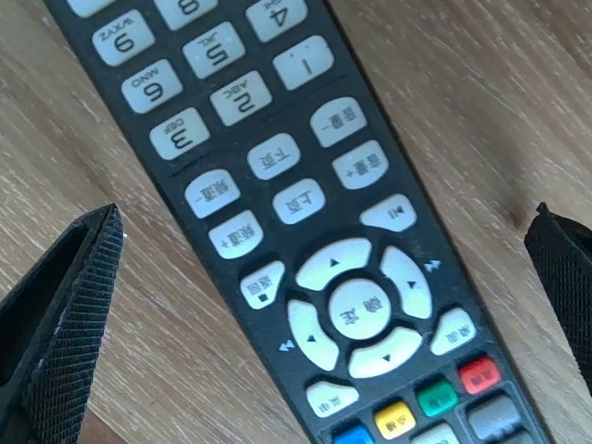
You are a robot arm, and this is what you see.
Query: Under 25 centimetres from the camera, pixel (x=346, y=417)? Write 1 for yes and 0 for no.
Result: 1
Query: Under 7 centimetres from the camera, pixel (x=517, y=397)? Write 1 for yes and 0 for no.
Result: 0
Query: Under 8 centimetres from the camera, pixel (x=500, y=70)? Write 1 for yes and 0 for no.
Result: 0
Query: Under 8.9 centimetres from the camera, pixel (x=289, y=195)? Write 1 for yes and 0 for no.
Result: 0
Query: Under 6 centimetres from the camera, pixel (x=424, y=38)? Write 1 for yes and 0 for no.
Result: 0
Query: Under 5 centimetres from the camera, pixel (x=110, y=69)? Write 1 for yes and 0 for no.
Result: 0
